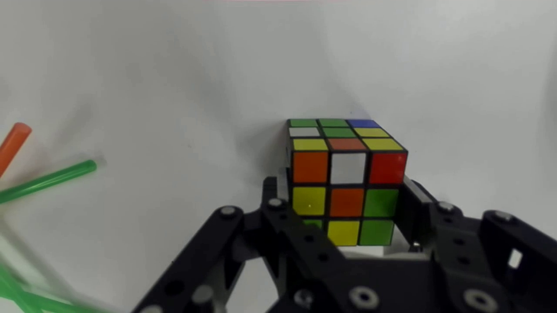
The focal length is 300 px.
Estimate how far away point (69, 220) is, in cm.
21.3
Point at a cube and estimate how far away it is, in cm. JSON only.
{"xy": [347, 157], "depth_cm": 14.0}
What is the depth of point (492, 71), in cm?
17.4
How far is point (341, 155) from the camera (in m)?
0.139
